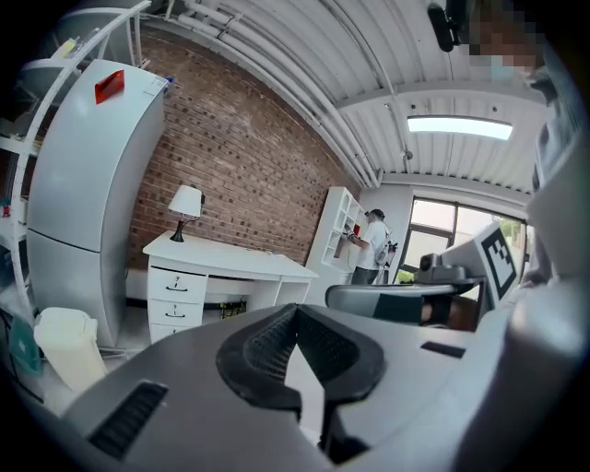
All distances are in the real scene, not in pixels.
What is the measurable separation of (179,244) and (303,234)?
155.1 centimetres

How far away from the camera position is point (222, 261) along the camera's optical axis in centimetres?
77.6

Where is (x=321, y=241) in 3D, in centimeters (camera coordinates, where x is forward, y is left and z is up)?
(201.5, -38.5, -11.3)

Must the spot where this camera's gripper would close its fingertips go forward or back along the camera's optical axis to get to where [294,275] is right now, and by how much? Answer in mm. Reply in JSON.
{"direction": "forward", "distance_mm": 930}

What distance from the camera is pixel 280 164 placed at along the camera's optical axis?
5.013 ft

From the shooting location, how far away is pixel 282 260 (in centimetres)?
137.4

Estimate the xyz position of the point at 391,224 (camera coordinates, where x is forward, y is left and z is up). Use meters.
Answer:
(2.539, -1.988, 0.204)

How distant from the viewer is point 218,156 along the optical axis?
1.075 metres

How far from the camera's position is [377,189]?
2828 millimetres

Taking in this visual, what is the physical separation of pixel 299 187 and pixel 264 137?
0.747 m

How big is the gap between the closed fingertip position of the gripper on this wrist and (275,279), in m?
0.922

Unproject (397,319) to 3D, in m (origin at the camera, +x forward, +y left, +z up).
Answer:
(0.076, -0.073, -0.061)

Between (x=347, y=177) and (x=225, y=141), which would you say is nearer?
(x=225, y=141)

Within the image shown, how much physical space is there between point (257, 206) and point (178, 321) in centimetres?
121.9

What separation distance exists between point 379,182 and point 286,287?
9.170ft

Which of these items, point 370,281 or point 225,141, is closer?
point 225,141

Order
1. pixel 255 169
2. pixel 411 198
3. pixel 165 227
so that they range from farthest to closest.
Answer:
pixel 411 198, pixel 255 169, pixel 165 227

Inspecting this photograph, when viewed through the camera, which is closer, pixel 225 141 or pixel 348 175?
pixel 225 141

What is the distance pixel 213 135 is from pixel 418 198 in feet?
12.415

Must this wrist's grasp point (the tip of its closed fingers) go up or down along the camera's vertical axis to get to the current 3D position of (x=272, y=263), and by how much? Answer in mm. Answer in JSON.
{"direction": "down", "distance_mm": 191}

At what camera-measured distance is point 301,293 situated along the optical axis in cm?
125.2

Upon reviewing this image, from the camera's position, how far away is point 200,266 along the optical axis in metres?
0.674

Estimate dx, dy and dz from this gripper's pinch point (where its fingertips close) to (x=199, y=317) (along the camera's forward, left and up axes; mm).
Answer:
(577, 598, -463)

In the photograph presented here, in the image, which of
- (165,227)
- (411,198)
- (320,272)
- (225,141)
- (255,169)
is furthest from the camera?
(411,198)

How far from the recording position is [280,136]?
143.8cm

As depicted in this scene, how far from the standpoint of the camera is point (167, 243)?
656 mm

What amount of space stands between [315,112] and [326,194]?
3.935 ft
